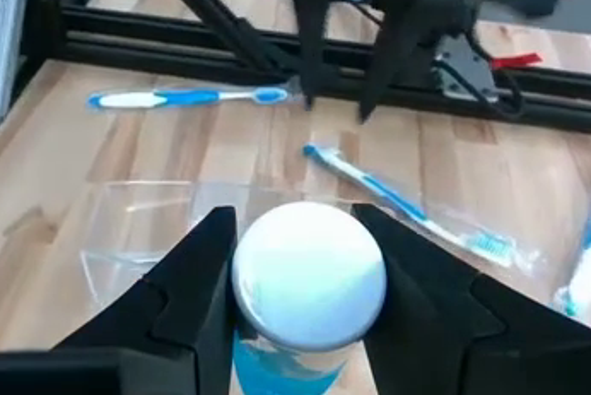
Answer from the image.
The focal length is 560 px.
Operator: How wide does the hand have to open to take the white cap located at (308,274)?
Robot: roughly 2.3 cm
